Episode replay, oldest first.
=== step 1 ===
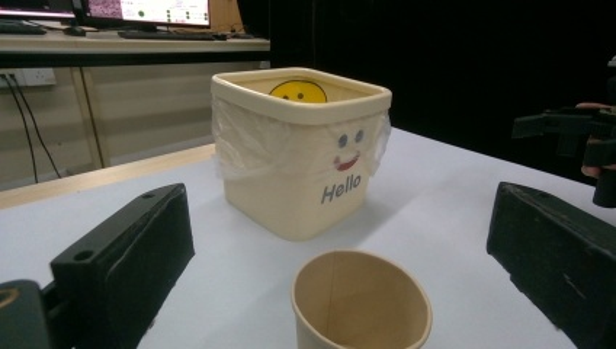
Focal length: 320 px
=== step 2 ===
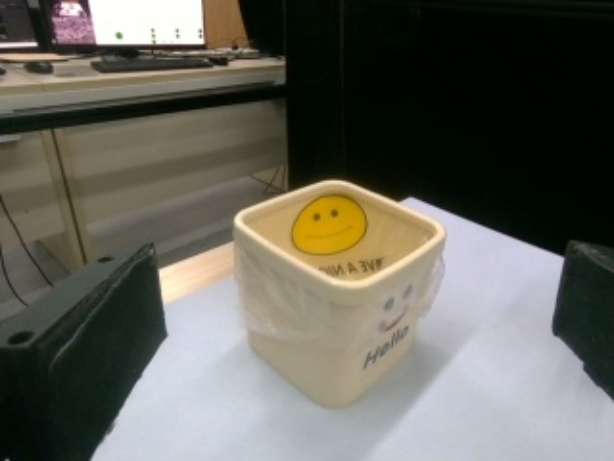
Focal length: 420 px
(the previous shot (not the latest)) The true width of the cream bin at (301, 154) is 19.1 cm.
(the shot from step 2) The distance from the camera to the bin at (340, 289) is 30.3 cm.
